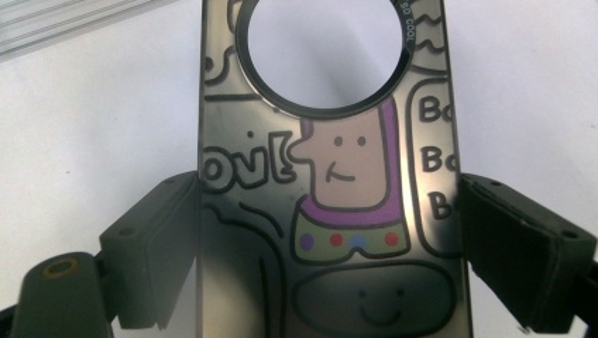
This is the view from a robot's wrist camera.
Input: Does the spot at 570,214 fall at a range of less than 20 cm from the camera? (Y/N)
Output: Y
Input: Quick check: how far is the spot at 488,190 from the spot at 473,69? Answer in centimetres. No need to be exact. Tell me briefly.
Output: 10 cm
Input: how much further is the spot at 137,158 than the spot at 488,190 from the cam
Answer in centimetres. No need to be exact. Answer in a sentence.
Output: The spot at 137,158 is 6 cm farther back.
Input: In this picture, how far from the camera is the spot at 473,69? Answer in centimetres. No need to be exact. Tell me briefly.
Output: 16 cm or so.
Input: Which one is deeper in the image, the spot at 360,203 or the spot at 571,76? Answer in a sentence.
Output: It would be the spot at 571,76.
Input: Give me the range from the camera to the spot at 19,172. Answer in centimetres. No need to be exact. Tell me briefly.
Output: 14 cm, roughly.
